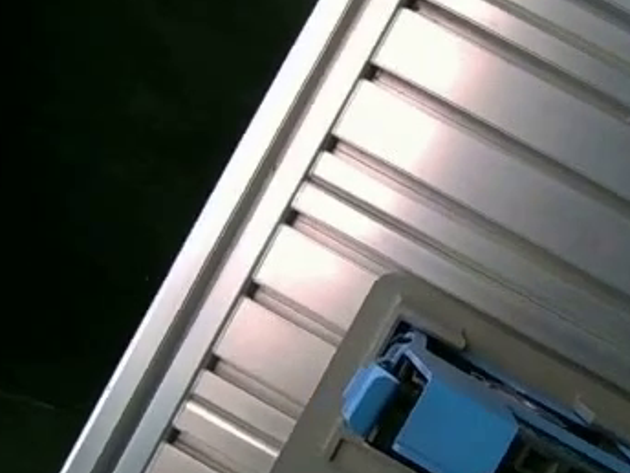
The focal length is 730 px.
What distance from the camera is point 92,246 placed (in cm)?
124.6

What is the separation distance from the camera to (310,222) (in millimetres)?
355

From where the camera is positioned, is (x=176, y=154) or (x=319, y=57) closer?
(x=319, y=57)

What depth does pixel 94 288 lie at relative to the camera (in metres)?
1.24

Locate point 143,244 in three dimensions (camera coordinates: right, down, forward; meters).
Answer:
(-0.276, 0.013, 1.232)

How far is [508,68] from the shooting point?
1.110 feet

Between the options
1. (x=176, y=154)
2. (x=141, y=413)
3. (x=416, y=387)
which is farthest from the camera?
(x=176, y=154)

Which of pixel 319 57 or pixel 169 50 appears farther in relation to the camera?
pixel 169 50

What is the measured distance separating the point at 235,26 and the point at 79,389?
64.8 centimetres

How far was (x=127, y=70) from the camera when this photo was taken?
124.7 cm

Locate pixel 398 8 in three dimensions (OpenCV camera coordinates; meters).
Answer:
(0.041, -0.111, 0.350)

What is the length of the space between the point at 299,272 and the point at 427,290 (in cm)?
6.2

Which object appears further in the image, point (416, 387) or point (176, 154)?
point (176, 154)

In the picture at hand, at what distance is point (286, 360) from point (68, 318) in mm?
981

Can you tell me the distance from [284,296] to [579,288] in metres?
0.14

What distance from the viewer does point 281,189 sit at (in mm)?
355

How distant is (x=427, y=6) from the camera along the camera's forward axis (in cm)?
34.9

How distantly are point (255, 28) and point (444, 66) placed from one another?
3.023 feet

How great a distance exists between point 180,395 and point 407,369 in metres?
0.18

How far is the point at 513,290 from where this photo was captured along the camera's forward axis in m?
0.34

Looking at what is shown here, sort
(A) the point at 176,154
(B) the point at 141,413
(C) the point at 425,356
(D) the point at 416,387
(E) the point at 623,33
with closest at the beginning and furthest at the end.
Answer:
(D) the point at 416,387 → (C) the point at 425,356 → (E) the point at 623,33 → (B) the point at 141,413 → (A) the point at 176,154

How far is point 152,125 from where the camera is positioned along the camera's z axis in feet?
4.05

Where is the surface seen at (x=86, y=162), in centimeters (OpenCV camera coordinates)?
(-37.2, -12.3, 125.2)
